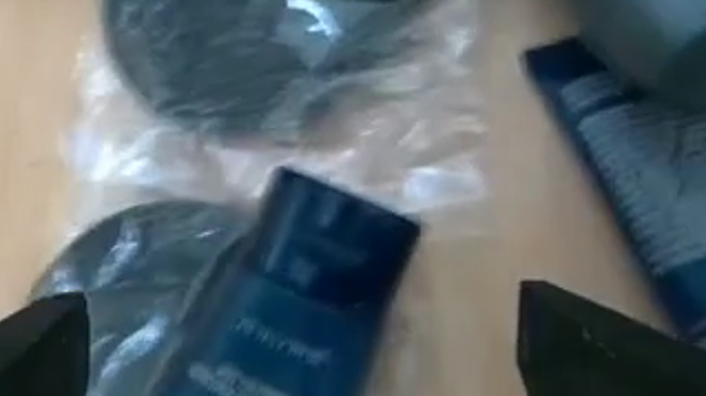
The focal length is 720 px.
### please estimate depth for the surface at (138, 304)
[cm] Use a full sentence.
Seen from the camera, the surface at (138, 304) lies at a depth of 14.7 cm.

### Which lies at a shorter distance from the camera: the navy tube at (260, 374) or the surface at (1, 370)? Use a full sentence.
Of the navy tube at (260, 374) and the surface at (1, 370), the camera is closer to the surface at (1, 370).

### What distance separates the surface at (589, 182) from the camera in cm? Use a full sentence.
The distance between the lens and the surface at (589, 182) is 14.9 cm.

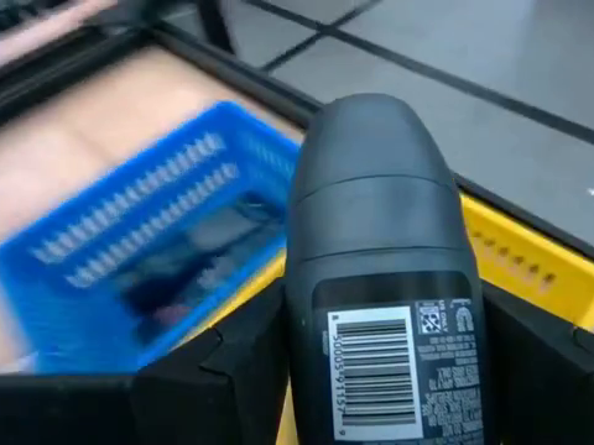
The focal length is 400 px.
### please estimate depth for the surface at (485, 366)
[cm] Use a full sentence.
Seen from the camera, the surface at (485, 366) lies at a depth of 7.3 cm.

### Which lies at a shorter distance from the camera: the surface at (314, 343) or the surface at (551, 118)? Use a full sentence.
Of the surface at (314, 343) and the surface at (551, 118), the camera is closer to the surface at (314, 343).

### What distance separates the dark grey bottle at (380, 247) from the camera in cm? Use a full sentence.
The distance between the lens and the dark grey bottle at (380, 247) is 7.6 cm.

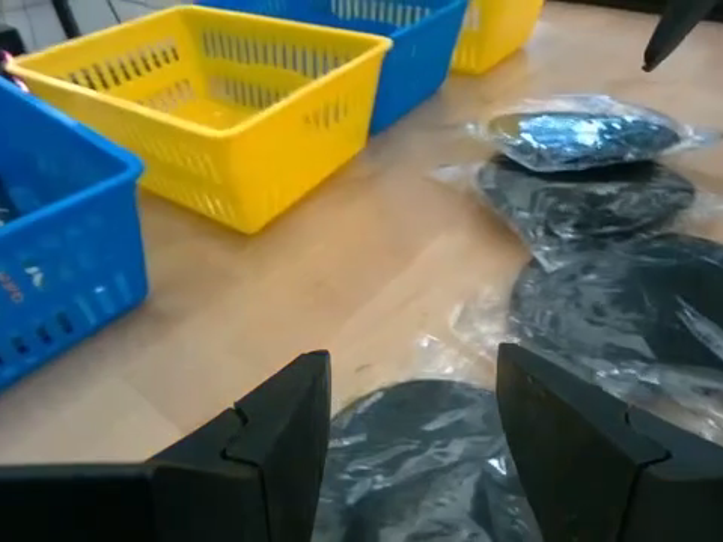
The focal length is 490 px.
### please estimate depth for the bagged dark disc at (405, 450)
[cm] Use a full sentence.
Seen from the camera, the bagged dark disc at (405, 450) lies at a depth of 13.2 cm.

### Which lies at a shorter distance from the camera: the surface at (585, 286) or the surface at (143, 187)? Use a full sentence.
Of the surface at (585, 286) and the surface at (143, 187), the camera is closer to the surface at (585, 286).

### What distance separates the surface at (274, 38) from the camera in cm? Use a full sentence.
The distance between the lens and the surface at (274, 38) is 26.3 cm.

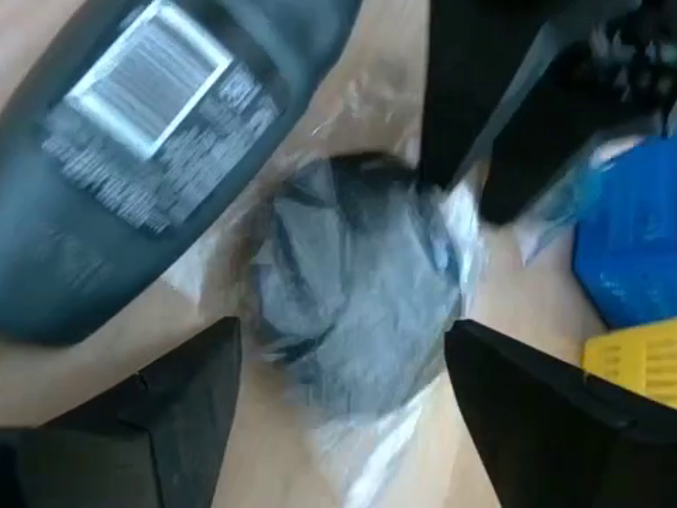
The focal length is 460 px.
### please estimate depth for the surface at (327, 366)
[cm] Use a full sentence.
Seen from the camera, the surface at (327, 366) lies at a depth of 11.0 cm.

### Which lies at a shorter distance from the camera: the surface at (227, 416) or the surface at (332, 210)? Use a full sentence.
Of the surface at (227, 416) and the surface at (332, 210), the camera is closer to the surface at (227, 416).

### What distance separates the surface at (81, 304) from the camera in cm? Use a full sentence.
The distance between the lens and the surface at (81, 304) is 6.9 cm.

